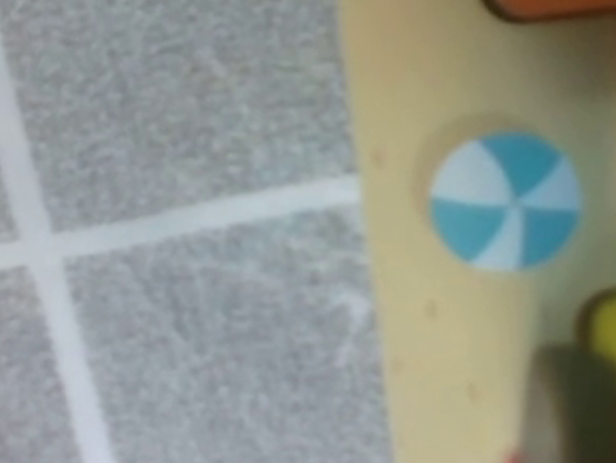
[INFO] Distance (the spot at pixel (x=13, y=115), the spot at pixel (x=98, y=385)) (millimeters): 29
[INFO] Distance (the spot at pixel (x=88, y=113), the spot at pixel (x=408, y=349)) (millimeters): 37
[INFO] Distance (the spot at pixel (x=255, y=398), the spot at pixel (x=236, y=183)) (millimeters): 22
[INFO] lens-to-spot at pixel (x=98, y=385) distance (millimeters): 128
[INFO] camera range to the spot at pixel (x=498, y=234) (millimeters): 111
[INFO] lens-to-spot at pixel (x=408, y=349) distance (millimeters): 114
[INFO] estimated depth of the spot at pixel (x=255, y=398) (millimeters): 129
